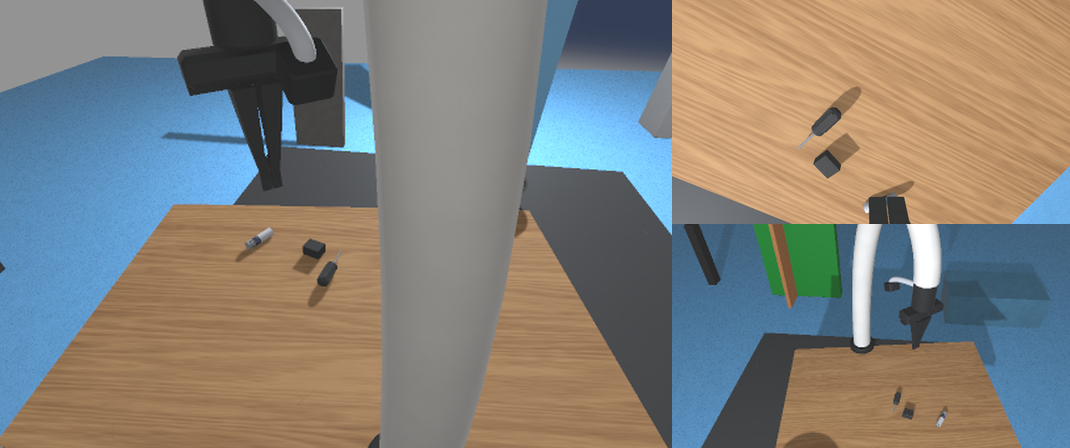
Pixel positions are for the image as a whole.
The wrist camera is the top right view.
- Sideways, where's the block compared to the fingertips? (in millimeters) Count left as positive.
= +61
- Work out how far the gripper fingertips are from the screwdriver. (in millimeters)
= 176
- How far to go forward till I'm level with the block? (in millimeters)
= 164
